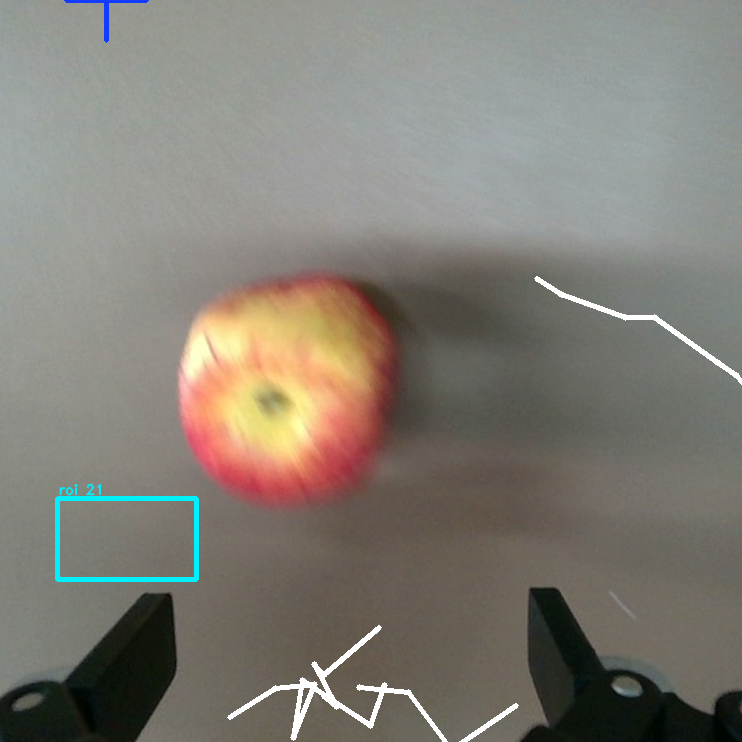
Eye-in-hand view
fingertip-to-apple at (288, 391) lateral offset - left by 2 cm
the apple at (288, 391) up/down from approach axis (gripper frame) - up by 6 cm
